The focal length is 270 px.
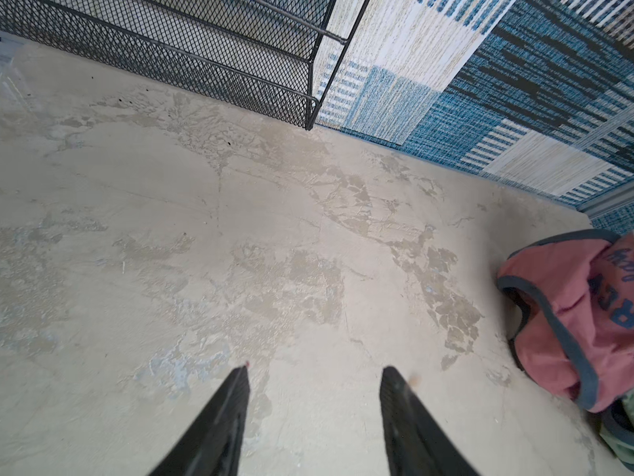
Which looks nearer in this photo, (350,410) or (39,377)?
(39,377)

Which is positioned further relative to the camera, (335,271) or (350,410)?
(335,271)

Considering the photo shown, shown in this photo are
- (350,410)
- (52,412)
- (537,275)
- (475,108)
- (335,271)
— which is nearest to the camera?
(52,412)

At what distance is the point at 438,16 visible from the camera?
345 millimetres

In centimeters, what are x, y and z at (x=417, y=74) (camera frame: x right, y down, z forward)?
(15.6, -23.8, 40.9)

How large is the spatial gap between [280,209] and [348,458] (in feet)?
0.877

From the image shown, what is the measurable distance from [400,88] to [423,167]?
0.145 m

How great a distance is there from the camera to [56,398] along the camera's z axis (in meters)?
0.212

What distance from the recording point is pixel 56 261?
0.810 ft

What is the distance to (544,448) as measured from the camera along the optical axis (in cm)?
35.3

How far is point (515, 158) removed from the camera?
22.04 inches

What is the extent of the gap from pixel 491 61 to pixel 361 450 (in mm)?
511

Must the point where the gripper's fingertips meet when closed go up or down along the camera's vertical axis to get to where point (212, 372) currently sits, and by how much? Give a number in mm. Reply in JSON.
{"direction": "down", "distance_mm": 71}

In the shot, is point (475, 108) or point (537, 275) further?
point (475, 108)

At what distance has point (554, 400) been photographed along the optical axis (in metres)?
0.391

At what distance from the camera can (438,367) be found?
1.134 feet

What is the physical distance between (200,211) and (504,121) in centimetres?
53.4

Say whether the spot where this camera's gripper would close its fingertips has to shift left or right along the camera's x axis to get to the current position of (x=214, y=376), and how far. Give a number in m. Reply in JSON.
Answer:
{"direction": "left", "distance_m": 0.096}

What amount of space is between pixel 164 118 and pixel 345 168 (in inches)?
10.41

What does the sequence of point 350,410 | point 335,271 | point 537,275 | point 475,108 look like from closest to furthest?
1. point 350,410
2. point 335,271
3. point 537,275
4. point 475,108

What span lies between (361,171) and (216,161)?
225 mm

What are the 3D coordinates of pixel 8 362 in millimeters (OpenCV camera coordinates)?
(-243, 92, 210)

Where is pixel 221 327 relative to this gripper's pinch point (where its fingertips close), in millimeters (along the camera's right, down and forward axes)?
(-96, 36, 179)

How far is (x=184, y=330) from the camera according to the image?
0.262 meters

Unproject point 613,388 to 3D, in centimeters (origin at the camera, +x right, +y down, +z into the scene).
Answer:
(34.3, 16.1, 31.6)

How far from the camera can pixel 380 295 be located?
0.357 metres

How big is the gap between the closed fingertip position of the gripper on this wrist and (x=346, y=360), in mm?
229
